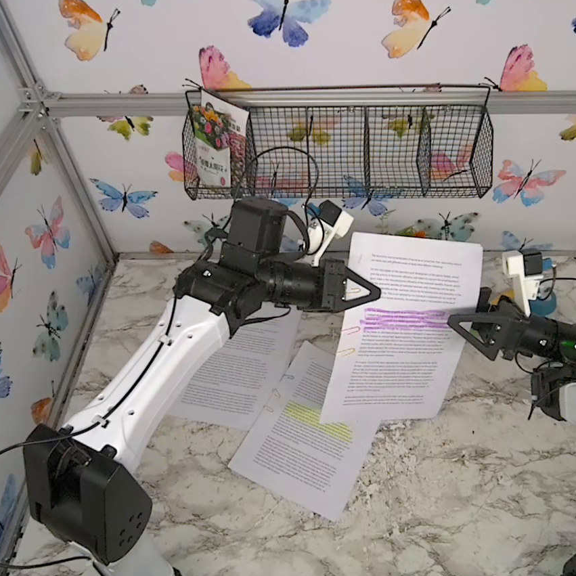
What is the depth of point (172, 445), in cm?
93.0
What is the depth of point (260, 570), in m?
0.801
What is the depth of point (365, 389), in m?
0.767
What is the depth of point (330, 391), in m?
0.745
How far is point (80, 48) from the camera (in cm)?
89.3
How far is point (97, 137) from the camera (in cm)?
102.1
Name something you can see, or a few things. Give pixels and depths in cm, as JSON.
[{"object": "seed packet in basket", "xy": [216, 125], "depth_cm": 89.6}]
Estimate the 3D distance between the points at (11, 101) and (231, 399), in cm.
67.3
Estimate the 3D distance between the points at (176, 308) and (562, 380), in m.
0.507
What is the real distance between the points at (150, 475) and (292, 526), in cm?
26.8
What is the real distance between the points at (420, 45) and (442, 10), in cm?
6.3
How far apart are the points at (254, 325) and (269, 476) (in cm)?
33.2
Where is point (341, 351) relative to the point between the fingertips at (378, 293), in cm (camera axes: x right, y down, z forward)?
-5.1, 8.1, 0.7
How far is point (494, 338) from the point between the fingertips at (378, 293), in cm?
16.5
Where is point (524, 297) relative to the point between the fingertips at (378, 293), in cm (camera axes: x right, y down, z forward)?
19.6, 0.6, -1.4
